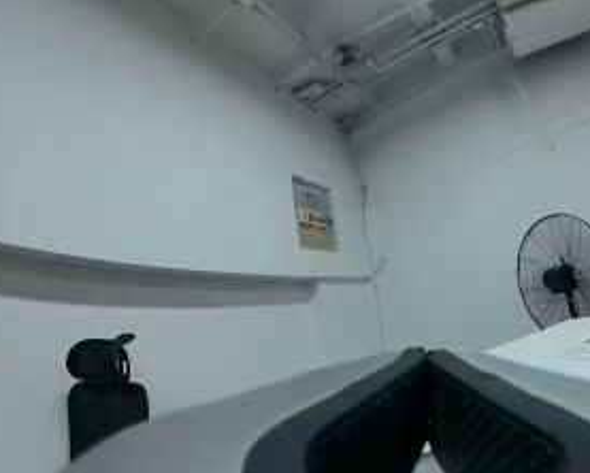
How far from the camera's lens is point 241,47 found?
7.672 ft

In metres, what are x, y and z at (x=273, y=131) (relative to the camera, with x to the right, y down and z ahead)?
(-0.188, -0.793, 2.460)

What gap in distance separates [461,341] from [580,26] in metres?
2.882

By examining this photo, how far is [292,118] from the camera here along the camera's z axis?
8.836 ft

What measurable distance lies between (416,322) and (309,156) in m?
1.706

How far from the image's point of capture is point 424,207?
269.2cm

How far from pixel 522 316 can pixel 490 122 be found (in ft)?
5.611

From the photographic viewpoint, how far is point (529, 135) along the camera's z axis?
2.063 metres

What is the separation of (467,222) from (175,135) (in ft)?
7.280

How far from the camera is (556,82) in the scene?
1886mm

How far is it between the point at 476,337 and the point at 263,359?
5.293ft

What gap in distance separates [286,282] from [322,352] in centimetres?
56.8

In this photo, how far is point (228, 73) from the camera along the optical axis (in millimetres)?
2232

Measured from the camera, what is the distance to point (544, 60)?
1.965 m

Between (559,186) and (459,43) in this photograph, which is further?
(459,43)

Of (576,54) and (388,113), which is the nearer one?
(576,54)

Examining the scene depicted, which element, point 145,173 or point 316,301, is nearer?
point 145,173

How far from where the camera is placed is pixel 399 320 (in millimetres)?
2742

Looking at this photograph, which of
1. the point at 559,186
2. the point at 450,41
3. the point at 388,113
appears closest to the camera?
the point at 559,186

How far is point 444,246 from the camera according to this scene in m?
2.531

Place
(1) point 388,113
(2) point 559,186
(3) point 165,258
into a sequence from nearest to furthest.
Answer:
(3) point 165,258 → (2) point 559,186 → (1) point 388,113

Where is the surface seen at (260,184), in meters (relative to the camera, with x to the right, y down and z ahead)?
(-0.233, -0.344, 2.222)

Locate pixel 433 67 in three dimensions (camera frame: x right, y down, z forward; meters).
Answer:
(1.263, -1.682, 2.670)
